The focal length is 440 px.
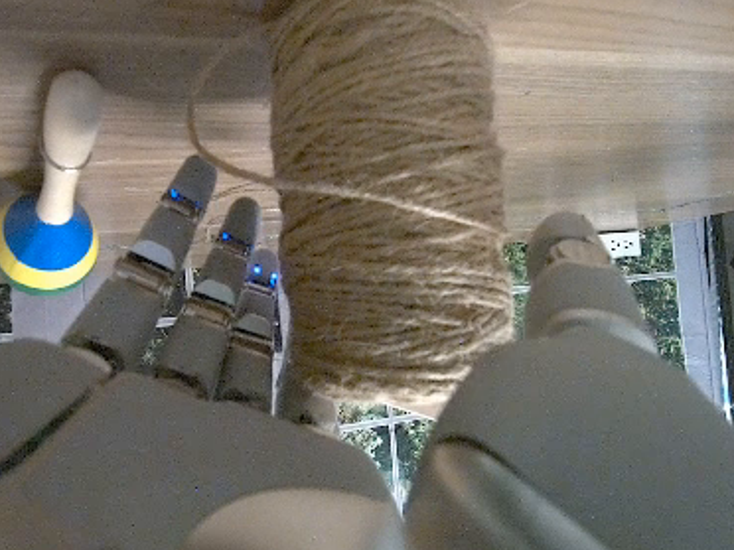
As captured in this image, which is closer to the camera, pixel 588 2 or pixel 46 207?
pixel 588 2

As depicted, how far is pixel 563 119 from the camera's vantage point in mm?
262

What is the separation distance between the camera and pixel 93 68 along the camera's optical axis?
138 millimetres

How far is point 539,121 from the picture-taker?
259mm

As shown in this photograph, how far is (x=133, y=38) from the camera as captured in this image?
129mm

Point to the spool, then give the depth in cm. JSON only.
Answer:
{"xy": [383, 164], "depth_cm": 11.3}

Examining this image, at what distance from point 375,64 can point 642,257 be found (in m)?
1.069

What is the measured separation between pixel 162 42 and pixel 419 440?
78.1cm

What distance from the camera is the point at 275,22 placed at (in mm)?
133

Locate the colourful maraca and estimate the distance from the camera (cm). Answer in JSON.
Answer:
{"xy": [50, 225], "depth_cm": 20.9}

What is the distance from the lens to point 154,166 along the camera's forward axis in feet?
0.763

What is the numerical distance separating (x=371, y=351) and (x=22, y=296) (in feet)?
2.411

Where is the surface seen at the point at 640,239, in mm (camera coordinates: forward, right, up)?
(1023, 559, 65)

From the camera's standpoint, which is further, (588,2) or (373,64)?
(588,2)

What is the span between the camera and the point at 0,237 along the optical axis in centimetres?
21.2

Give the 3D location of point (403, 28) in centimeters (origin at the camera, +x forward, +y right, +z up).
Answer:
(11.5, 0.8, 5.6)

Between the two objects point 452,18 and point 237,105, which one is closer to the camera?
point 452,18

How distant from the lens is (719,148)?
0.379m
